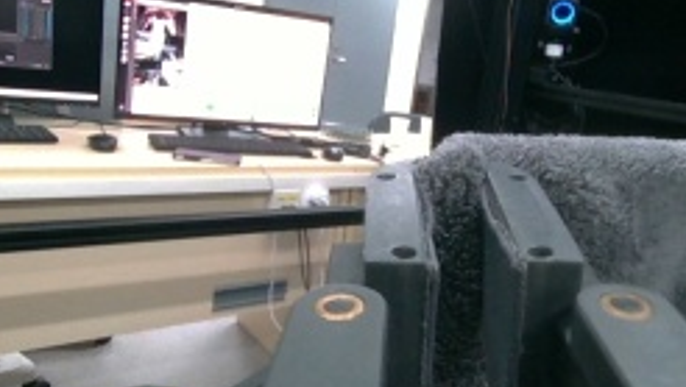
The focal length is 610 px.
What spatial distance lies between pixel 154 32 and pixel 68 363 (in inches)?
41.18

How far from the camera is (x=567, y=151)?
0.12 m

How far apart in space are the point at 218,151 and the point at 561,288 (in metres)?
1.62

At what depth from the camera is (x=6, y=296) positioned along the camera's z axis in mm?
1337

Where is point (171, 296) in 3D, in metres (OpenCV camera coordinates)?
(-0.420, 0.254, 1.535)

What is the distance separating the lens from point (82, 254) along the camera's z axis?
1398 mm

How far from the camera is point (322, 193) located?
164.6 centimetres

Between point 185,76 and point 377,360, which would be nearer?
point 377,360

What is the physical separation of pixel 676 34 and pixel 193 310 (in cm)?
131.8

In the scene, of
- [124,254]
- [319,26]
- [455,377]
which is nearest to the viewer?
[455,377]

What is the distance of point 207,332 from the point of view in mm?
2209

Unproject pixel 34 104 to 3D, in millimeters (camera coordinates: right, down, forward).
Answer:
(-805, -235, 1637)

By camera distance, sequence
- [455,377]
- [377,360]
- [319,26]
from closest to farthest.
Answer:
[377,360], [455,377], [319,26]

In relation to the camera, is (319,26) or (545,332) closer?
(545,332)

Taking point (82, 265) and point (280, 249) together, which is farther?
point (280, 249)

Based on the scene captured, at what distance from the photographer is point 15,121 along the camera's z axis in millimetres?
1616

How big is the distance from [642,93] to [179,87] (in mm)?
1223

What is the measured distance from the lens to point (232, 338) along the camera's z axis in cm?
218.6

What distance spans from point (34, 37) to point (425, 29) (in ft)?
12.51

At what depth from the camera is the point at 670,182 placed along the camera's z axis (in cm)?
15.8

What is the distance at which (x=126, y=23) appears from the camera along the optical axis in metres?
1.64

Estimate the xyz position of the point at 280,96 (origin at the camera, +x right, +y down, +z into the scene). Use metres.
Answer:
(-0.191, -0.304, 1.893)

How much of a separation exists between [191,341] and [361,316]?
2.19 m
